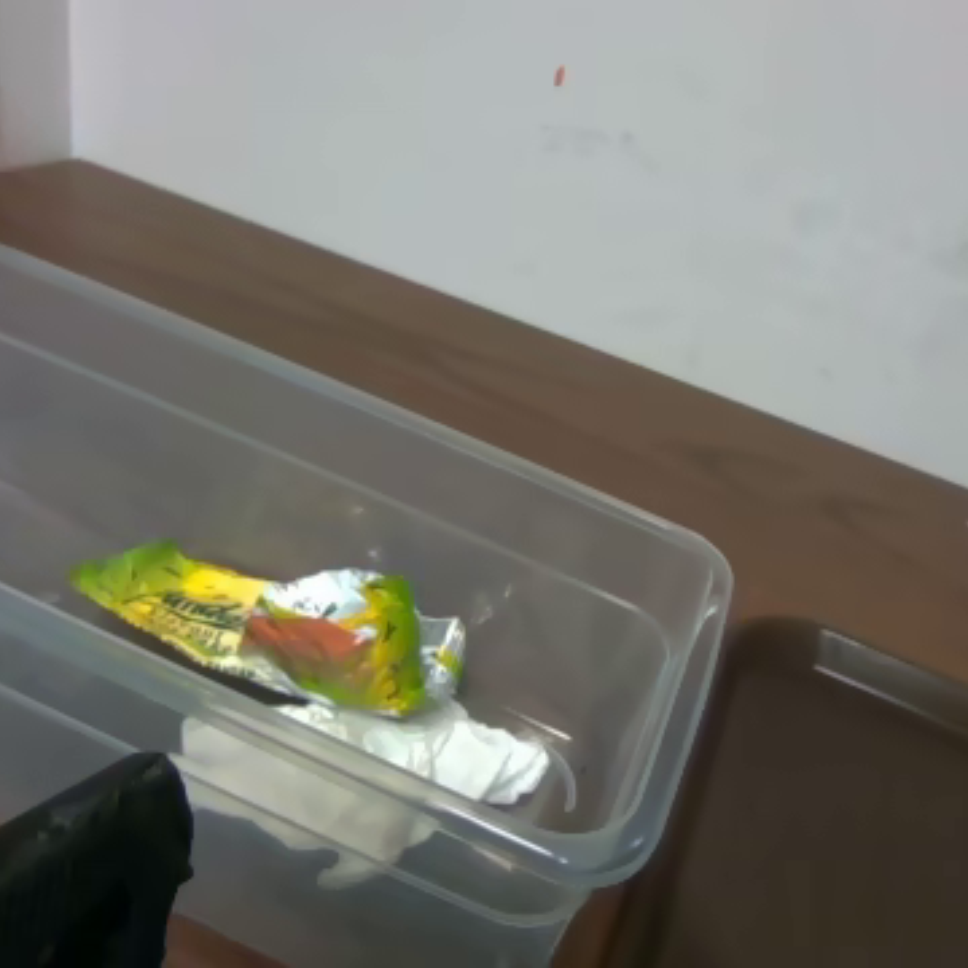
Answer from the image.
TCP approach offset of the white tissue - 141 millimeters
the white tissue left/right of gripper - left
